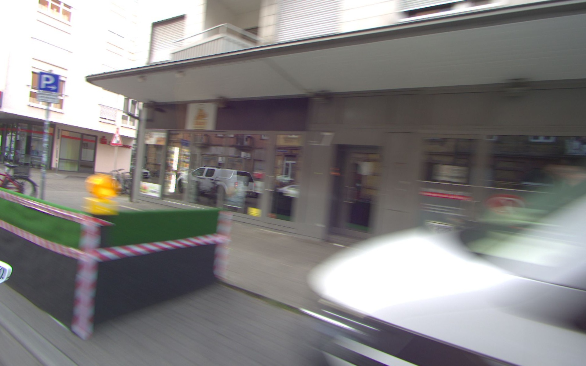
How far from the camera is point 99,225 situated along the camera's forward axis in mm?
6664

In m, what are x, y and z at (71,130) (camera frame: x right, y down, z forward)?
(-16.59, -4.39, 22.45)

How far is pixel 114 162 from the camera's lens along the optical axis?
2534cm

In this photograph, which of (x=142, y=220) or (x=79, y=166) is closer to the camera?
(x=142, y=220)

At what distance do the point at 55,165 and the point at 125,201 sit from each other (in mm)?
15851

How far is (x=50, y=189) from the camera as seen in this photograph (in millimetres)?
12888

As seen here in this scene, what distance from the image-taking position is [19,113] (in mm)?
17957

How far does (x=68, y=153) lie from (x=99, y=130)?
11.4 feet

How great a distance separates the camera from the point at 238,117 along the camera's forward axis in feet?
27.6

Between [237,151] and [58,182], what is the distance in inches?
387

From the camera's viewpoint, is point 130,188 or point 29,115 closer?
point 130,188

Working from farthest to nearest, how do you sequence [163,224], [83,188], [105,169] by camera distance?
[105,169] > [83,188] > [163,224]

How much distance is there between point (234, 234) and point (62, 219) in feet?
12.6

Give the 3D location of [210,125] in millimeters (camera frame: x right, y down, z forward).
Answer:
(-2514, -1884, 9002)

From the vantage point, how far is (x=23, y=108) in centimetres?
1812

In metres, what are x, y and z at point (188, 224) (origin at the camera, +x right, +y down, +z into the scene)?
(-2.72, 0.83, 7.75)

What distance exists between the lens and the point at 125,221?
7.45 metres

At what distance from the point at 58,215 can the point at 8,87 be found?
1626cm

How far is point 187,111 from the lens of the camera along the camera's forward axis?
963 cm

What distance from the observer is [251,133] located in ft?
26.9

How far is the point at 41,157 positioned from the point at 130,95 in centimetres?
1690

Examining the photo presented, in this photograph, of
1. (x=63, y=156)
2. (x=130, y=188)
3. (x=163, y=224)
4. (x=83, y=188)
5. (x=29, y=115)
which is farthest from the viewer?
(x=63, y=156)

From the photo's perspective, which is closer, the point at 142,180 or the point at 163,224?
the point at 163,224
